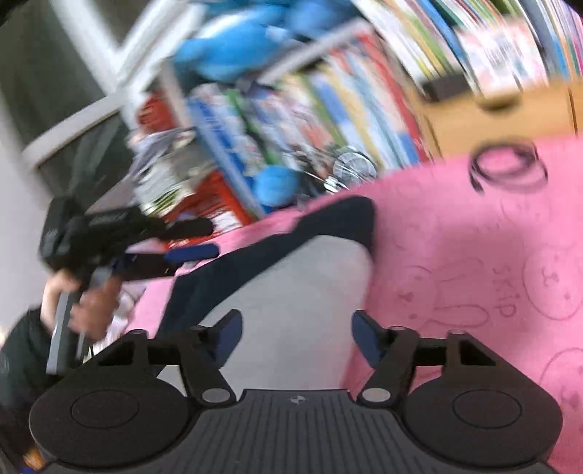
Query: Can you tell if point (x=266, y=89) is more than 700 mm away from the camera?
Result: No.
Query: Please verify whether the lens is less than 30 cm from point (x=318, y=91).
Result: No.
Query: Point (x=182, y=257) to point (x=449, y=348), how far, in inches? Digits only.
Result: 10.3
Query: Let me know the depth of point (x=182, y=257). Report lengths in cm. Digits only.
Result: 27.3
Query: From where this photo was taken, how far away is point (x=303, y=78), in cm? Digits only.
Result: 37.8
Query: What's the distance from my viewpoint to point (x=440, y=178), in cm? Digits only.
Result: 31.4
